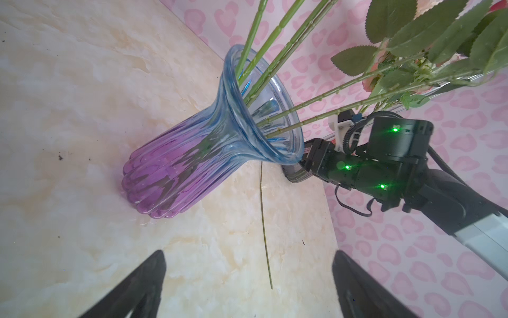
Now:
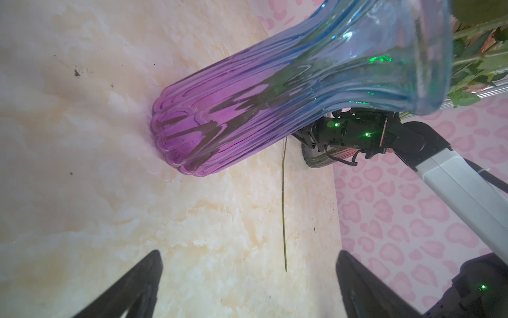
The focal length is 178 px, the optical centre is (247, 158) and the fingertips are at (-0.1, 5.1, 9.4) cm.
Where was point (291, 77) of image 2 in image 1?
[210, 145]
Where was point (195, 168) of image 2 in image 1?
[164, 211]
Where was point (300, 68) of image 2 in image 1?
[211, 140]
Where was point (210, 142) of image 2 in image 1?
[170, 190]
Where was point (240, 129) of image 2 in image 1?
[188, 179]
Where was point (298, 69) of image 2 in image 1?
[210, 140]
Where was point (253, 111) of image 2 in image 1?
[192, 167]
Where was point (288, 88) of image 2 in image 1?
[210, 151]
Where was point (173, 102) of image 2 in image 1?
[142, 161]
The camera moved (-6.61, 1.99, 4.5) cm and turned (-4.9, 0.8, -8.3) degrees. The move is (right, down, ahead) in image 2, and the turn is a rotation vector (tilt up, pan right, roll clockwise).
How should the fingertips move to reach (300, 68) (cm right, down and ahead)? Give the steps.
Same point in image 1: (211, 140)
Lens distortion: small
Corrected for the turn = (211, 140) rotated by (4.9, -0.8, 8.3) degrees = (212, 119)
Shift in x = 212 - 300 = -88 px
Pixels from centre = 212 - 247 = -35 px
Depth = (focal length · move right - pixels from centre · move ahead) / shift = (178 · (-6.61) - (-35) · 4.5) / (-88) = (-1176.58 - (-157.5)) / (-88) = -1019.08 / (-88) = 11.6 cm
Right of the camera ≈ 3.5 cm
Down from the camera ≈ -5.5 cm
Offset = (right, down, depth) - fingertips = (3.5, -5.5, 11.6) - (-0.1, 5.1, 9.4) = (3.6, -10.6, 2.2) cm
Between the fingers? no
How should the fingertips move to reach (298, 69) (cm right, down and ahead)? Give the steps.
Same point in image 1: (210, 140)
Lens distortion: small
Corrected for the turn = (210, 140) rotated by (4.9, -0.8, 8.3) degrees = (211, 119)
Shift in x = 211 - 298 = -87 px
Pixels from centre = 211 - 247 = -36 px
Depth = (focal length · move right - pixels from centre · move ahead) / shift = (178 · (-6.61) - (-36) · 4.5) / (-87) = (-1176.58 - (-162)) / (-87) = -1014.58 / (-87) = 11.7 cm
Right of the camera ≈ 3.3 cm
Down from the camera ≈ -5.5 cm
Offset = (right, down, depth) - fingertips = (3.3, -5.5, 11.7) - (-0.1, 5.1, 9.4) = (3.4, -10.6, 2.3) cm
Between the fingers? no
